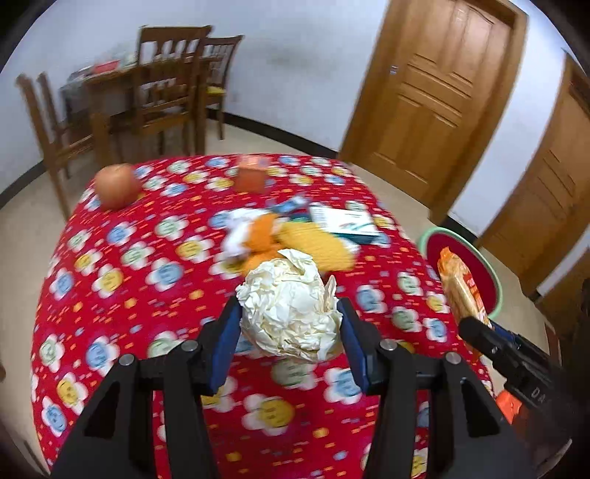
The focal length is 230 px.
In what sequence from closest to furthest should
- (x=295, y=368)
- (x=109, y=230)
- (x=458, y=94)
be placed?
(x=295, y=368) < (x=109, y=230) < (x=458, y=94)

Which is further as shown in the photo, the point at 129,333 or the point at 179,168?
the point at 179,168

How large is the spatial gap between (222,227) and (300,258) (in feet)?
0.599

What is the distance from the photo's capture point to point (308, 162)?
456mm

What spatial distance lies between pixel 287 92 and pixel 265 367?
6.285ft

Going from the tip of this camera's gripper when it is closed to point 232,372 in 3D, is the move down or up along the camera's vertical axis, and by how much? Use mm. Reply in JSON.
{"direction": "down", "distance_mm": 74}

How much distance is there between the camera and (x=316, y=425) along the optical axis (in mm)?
143

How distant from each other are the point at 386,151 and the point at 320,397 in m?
1.879

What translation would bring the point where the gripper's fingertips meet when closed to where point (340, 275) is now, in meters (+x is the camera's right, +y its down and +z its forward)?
(0.057, 0.002, 0.132)

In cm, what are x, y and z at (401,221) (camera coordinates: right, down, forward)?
(74.3, -15.6, 142.9)

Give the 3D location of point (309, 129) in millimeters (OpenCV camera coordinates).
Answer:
(139, -923, 1669)

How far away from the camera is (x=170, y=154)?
1.425 metres

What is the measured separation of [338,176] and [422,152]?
4.969ft

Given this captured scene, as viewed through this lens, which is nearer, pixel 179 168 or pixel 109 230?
pixel 109 230

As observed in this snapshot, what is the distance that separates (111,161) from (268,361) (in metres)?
1.284

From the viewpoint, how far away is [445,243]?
458 mm

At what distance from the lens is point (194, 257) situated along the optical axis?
0.779ft

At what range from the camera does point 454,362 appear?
0.187ft

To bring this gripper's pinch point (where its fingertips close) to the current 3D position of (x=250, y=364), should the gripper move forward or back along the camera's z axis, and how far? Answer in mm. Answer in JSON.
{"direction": "forward", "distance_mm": 43}

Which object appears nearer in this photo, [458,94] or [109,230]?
[109,230]

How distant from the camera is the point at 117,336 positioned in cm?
15.3

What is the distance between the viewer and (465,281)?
139 millimetres

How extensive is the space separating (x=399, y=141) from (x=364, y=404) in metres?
1.855

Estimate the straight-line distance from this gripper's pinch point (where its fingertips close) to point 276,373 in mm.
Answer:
87

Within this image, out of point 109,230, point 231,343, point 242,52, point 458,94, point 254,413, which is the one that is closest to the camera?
point 231,343

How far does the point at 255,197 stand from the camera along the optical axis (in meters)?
0.333

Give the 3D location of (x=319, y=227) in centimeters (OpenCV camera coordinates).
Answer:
(3.0, -1.9, 25.7)
